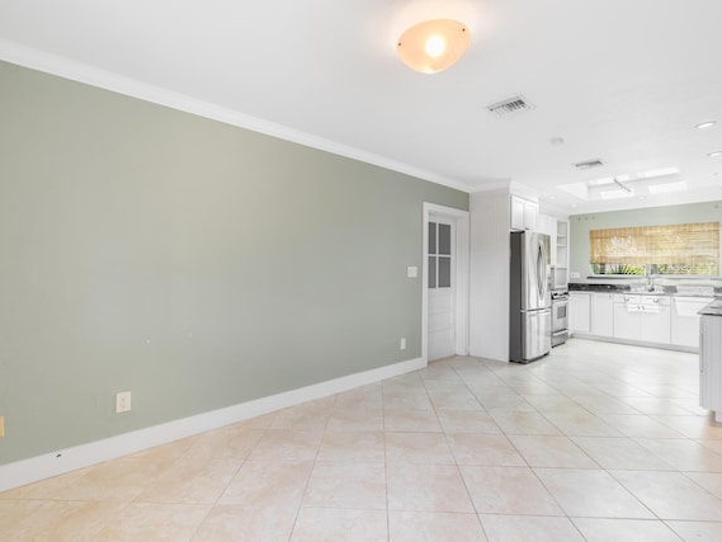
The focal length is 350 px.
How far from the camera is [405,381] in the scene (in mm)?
3843

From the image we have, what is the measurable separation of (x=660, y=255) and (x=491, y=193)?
3.47 meters

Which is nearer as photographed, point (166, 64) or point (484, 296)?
point (166, 64)

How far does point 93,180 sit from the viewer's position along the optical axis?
87.0 inches

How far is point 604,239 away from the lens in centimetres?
642

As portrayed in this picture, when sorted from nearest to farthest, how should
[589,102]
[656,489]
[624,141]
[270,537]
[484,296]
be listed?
[270,537]
[656,489]
[589,102]
[624,141]
[484,296]

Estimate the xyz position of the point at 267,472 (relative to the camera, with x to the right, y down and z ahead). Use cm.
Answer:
(-57, 122, 212)

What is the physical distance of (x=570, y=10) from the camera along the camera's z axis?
5.34 feet

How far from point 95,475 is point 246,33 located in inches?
105

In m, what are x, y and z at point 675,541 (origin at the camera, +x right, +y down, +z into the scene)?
(1.41, 1.21, 1.55)

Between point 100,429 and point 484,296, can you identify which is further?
point 484,296

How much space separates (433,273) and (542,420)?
2.29 metres

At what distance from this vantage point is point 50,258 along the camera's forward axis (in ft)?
6.82

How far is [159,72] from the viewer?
7.34ft

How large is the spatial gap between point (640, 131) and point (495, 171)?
1500 mm

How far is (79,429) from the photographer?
85.4 inches

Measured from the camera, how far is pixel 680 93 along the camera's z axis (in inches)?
92.9

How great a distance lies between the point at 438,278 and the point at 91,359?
382cm

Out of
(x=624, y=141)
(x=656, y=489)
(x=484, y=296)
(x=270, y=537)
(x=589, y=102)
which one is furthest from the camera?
(x=484, y=296)

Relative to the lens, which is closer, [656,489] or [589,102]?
[656,489]

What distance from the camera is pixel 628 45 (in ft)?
6.10

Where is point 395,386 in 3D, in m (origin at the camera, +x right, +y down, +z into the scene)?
(0.36, 1.21, 3.67)

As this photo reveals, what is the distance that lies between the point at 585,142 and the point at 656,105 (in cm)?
74
